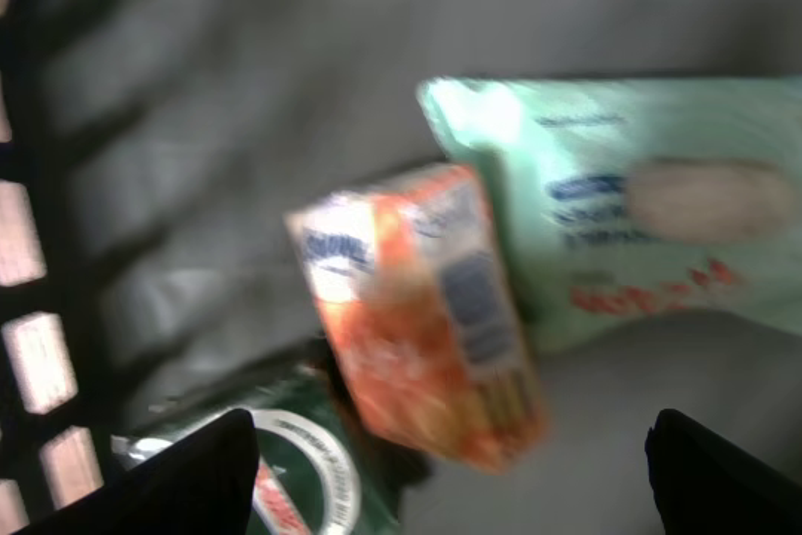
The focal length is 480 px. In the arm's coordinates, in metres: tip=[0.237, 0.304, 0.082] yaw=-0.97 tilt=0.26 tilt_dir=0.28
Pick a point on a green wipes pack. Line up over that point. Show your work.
Green wipes pack: at (694, 193)
Spot straight below the gripper: (437, 383)
Offset right in the picture ≈ 0.068 m
Offset up in the picture ≈ 0.046 m
Picture right, in the arm's axes = (cos(yaw), sin(yaw)) = (cos(-0.97), sin(-0.97)) = (0.565, -0.825)
Picture up, in the arm's axes = (-sin(yaw), cos(yaw)) = (0.825, 0.565)
Move = offset right × picture right + offset up × picture up = 0.068 × (0.565, -0.825) + 0.046 × (0.825, 0.565) = (0.076, -0.030) m
Target = tip + move = (0.237, 0.304) + (0.076, -0.030) = (0.313, 0.274) m
Length of the move = √(0.076² + (-0.030)²) = 0.082 m
Lined up already (within 0.02 m)? 0.082 ≥ 0.02, so no
